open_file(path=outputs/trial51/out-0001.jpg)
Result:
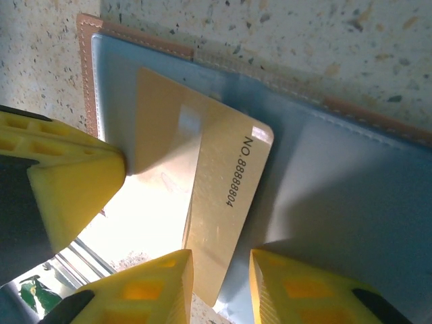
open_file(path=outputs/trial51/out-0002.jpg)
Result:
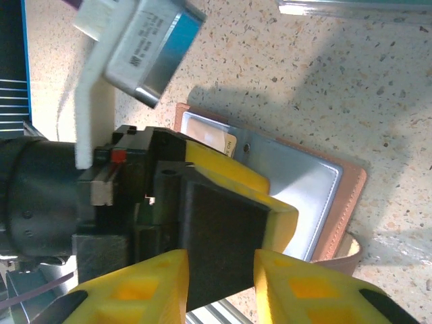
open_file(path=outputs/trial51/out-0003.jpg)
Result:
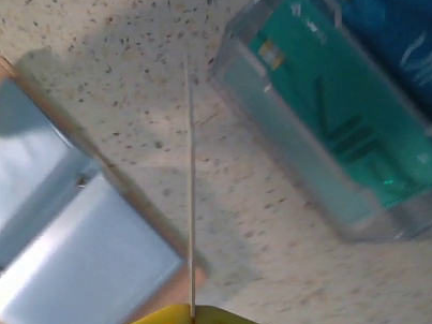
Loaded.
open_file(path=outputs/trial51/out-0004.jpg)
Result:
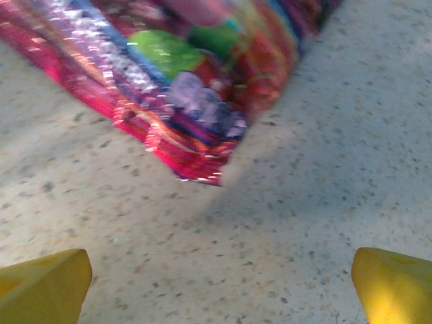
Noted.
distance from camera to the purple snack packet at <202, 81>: 87 mm.
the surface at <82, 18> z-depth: 79 mm.
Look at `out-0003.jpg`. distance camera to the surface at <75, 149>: 203 mm.
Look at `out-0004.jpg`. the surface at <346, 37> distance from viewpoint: 143 mm.
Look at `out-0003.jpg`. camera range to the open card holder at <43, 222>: 208 mm.
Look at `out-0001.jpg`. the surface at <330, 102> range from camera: 69 mm.
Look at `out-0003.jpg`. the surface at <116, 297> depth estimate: 205 mm.
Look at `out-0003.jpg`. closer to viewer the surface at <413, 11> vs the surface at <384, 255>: The surface at <413, 11>.
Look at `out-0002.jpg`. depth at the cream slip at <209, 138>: 203 mm.
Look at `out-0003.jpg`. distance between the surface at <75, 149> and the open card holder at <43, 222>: 42 mm.
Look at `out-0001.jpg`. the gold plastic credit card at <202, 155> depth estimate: 85 mm.
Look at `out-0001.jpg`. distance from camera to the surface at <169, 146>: 95 mm.
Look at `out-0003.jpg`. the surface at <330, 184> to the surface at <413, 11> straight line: 74 mm.
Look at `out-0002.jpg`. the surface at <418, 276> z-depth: 135 mm.
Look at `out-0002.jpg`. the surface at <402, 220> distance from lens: 136 mm.
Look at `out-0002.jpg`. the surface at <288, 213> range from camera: 115 mm.
